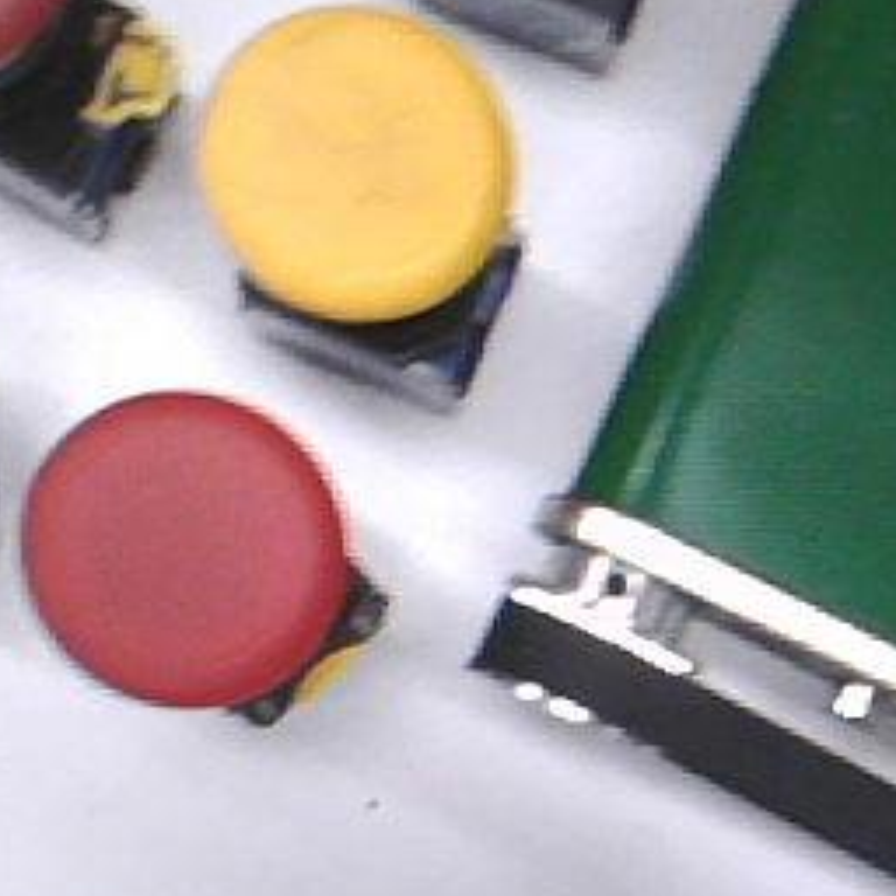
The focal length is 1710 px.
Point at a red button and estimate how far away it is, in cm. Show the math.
Location: (187, 530)
Opposite edges: (26, 549), (344, 549)
Span in pixels = 344 - 26 = 318 px
Real span ≈ 3.7 cm
Depth = focal length * real span / span in pixels = 1710 * 3.7 / 318 = 19.9 cm
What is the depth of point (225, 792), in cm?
27.5
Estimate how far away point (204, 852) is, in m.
0.274
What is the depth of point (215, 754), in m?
0.275
